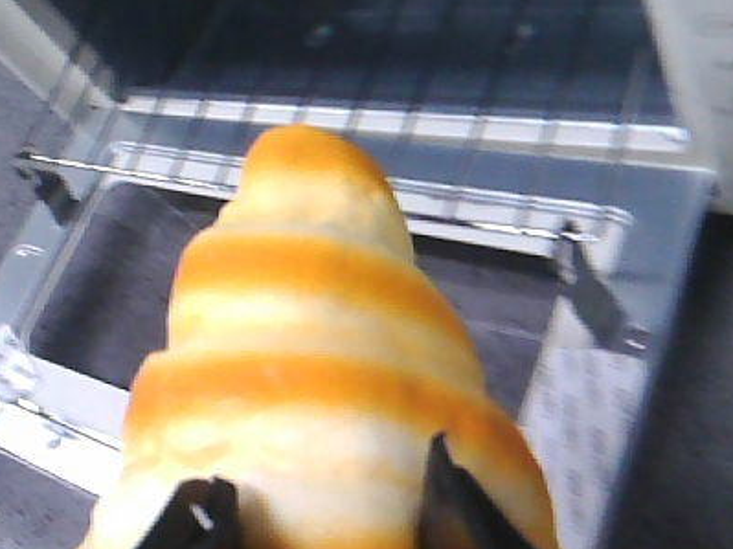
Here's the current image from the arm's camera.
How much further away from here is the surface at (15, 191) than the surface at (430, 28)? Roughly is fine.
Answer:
4 in.
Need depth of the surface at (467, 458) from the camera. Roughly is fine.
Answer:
5 in.
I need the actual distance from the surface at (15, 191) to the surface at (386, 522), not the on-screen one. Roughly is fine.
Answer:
17 in.
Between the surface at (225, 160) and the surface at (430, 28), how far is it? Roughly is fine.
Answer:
4 in.
